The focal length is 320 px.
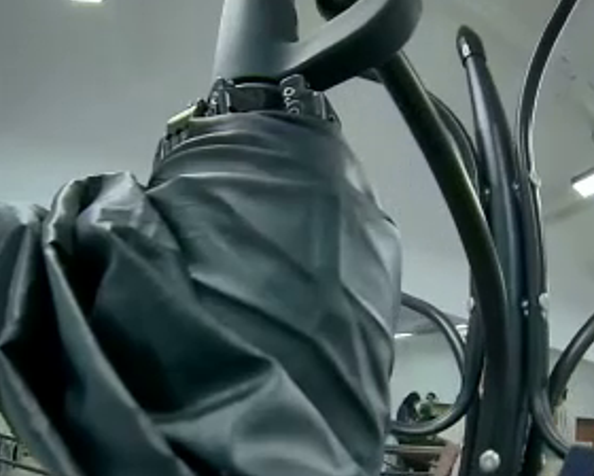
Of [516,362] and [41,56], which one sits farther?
[41,56]

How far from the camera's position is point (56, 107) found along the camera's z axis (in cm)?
209.2

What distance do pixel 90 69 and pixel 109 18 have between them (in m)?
0.427

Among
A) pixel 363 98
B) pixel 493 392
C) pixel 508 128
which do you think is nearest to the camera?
pixel 493 392

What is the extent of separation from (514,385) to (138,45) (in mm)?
2808

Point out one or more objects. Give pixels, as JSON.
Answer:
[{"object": "folded black umbrella", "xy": [213, 398]}]

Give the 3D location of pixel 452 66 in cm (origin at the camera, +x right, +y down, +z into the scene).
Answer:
(126.1, -138.5, 246.7)

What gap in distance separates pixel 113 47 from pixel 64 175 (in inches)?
42.52

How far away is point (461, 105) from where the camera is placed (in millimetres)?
2743

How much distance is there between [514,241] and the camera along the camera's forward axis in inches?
8.25

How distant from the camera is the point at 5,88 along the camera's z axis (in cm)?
183.0

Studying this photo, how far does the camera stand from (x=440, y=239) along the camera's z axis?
11.079 feet

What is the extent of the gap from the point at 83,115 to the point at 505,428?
9.732ft

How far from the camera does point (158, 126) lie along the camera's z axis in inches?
100.00

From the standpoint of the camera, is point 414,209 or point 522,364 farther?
point 414,209

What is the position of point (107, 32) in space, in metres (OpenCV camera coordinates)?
(-1.301, -1.589, 1.992)

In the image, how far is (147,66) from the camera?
2.262m

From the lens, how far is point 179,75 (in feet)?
7.819
